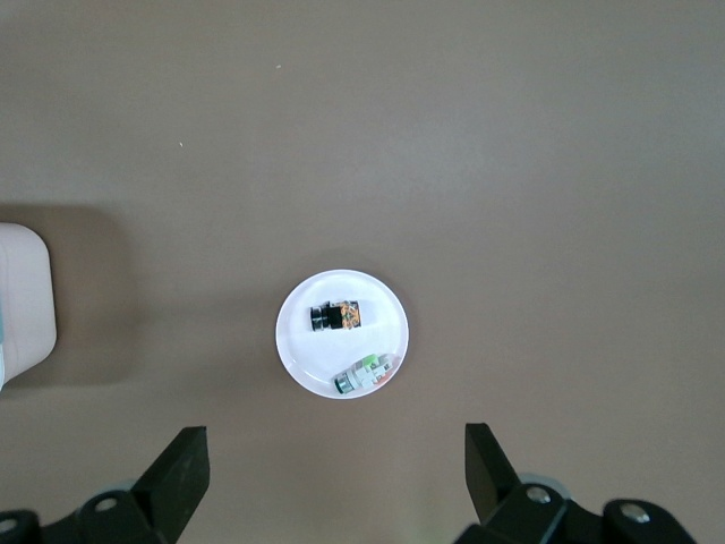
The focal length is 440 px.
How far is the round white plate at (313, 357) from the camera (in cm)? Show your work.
Physical span ≈ 18.4 cm
Edges: (276, 334), (408, 334)
Span in pixels = 408 - 276 = 132 px
Depth = focal length · physical span / span in pixels = 440 · 18.4 / 132 = 61.3 cm
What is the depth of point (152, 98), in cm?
58.2
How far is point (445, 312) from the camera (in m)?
0.627
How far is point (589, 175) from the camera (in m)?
0.608
